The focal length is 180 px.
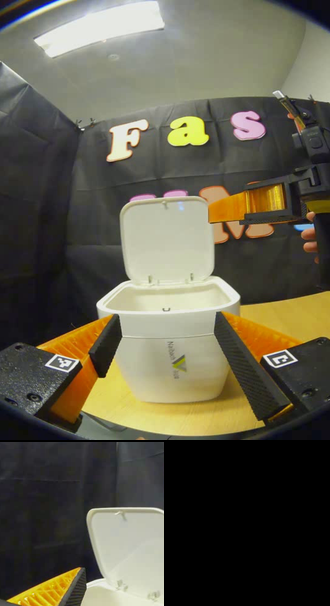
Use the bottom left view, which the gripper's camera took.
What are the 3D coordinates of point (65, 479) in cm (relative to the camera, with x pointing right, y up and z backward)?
(-11.3, 32.5, -115.3)

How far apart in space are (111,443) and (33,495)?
0.749m

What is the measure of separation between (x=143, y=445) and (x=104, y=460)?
36.3 centimetres

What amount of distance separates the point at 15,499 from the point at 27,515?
0.471 ft

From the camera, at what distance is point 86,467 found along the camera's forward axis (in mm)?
1198

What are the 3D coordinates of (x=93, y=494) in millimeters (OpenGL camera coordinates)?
(79, 229, -1219)

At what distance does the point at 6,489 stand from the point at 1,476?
110 millimetres

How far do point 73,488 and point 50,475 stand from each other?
0.621 feet

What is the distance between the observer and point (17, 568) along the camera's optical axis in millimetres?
1162

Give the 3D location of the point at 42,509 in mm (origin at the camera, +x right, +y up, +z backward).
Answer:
(-253, 101, -1133)

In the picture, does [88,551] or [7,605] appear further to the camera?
[88,551]

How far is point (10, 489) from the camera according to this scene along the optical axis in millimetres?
1135

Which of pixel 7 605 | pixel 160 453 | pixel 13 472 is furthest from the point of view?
pixel 13 472

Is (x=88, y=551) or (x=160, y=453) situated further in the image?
(x=88, y=551)

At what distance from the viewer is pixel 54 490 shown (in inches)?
44.75

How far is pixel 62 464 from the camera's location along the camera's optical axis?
3.808ft

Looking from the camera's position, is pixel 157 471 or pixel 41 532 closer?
pixel 157 471

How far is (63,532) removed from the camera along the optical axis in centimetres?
114.9

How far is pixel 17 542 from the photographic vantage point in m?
1.167

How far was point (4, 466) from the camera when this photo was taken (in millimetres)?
1098

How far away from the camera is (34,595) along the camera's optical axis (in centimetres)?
10.8

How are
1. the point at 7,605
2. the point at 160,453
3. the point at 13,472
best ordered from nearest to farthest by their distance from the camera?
the point at 7,605 → the point at 160,453 → the point at 13,472

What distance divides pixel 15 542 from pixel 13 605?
1163 millimetres
